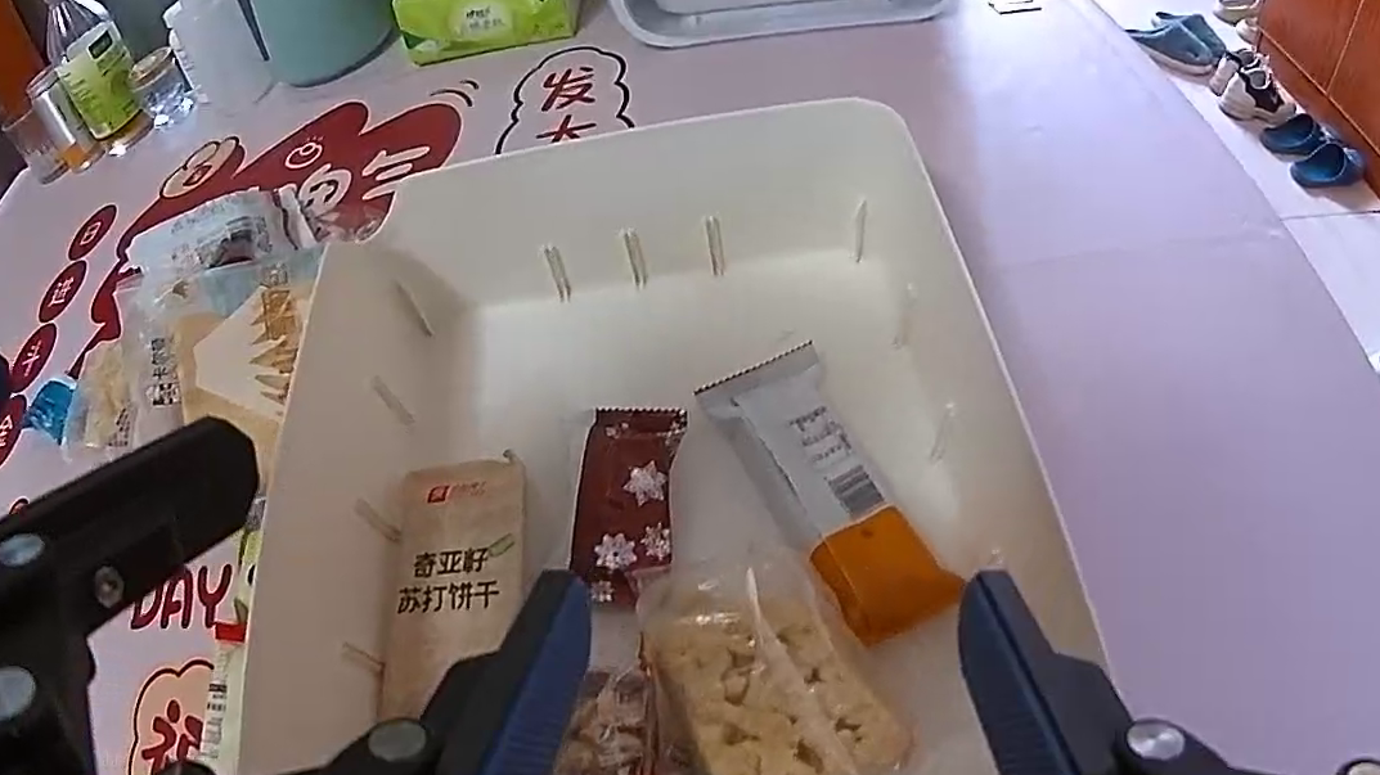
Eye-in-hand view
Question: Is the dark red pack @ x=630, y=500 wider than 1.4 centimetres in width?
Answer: yes

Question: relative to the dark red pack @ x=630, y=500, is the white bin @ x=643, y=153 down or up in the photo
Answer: up

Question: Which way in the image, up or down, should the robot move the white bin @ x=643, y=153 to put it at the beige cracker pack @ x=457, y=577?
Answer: down

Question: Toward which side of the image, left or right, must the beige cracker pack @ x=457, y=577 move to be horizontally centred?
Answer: right

